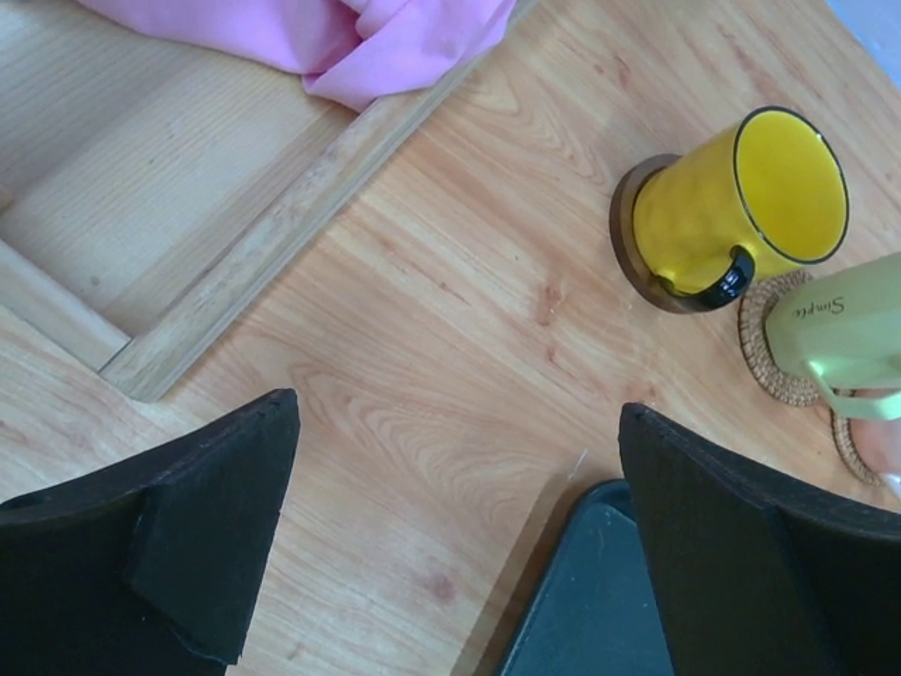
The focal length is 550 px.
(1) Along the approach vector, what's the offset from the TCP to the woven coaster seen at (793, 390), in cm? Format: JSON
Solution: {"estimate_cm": 15.1}
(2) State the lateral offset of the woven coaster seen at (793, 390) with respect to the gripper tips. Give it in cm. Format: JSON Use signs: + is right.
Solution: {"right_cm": 24.0}
